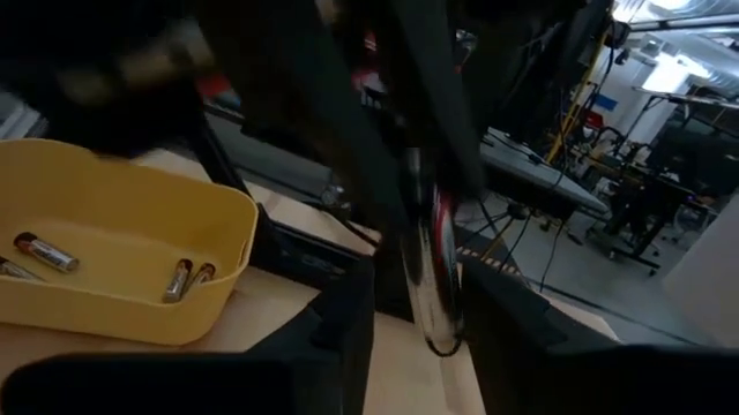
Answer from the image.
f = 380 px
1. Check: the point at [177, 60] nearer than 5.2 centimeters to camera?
No
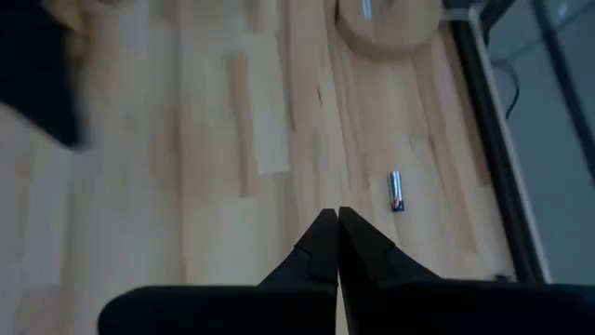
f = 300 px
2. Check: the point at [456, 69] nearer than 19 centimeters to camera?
No
